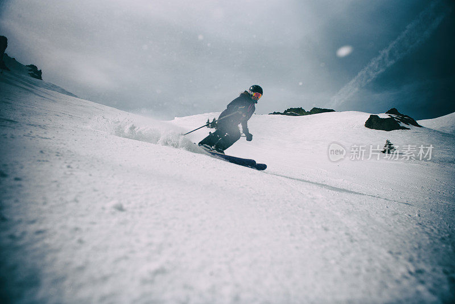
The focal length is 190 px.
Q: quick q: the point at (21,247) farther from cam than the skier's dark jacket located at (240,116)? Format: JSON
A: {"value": false}
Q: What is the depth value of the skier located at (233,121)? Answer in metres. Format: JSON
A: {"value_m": 3.35}
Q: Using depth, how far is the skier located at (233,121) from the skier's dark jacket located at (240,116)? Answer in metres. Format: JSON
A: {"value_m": 0.15}
